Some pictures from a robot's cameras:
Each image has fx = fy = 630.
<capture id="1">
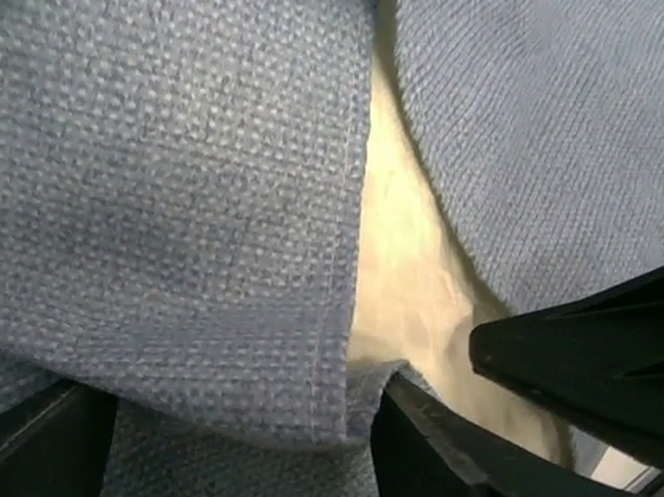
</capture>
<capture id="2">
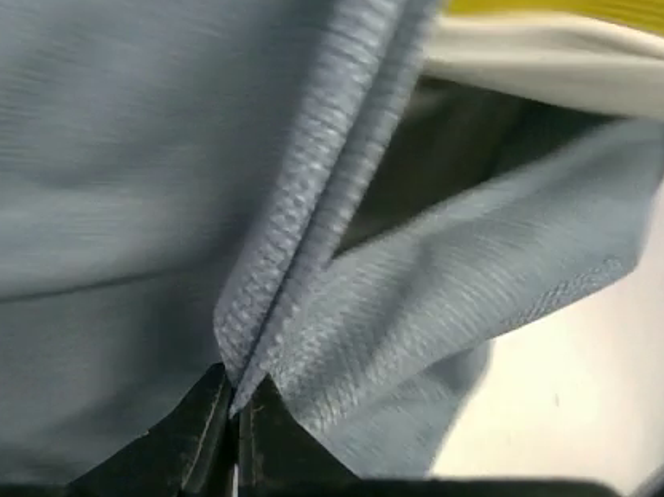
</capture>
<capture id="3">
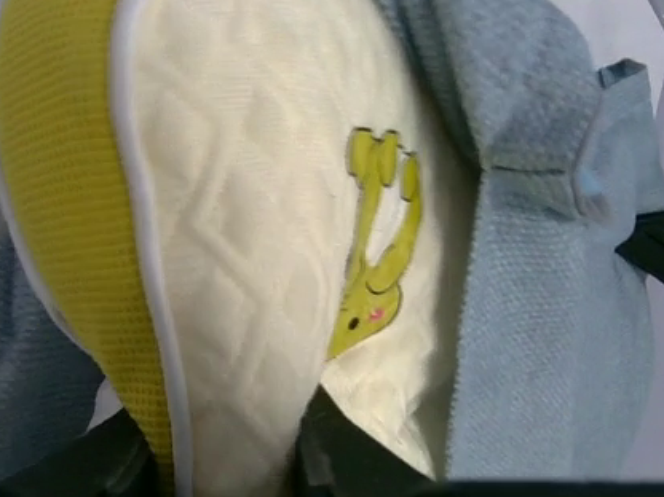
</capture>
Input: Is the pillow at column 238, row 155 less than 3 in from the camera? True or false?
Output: false
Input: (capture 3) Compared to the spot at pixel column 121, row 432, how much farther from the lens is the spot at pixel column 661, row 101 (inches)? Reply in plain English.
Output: My estimate is 31.7 in.
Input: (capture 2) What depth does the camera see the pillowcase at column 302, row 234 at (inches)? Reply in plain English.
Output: Looks like 5.5 in.
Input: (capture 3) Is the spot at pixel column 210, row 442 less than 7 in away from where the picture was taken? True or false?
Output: true
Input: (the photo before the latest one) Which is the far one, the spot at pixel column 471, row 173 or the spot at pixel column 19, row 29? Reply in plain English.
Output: the spot at pixel column 471, row 173
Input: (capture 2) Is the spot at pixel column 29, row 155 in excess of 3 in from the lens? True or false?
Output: true
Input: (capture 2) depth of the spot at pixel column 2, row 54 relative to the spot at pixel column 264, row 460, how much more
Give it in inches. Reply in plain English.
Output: Something like 2.2 in.
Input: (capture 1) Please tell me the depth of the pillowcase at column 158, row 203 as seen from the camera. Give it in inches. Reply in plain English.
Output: About 5.0 in.
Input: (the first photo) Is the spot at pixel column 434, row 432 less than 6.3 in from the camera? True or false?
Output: true
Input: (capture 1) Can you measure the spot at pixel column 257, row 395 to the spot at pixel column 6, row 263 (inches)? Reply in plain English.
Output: It's about 2.2 in.
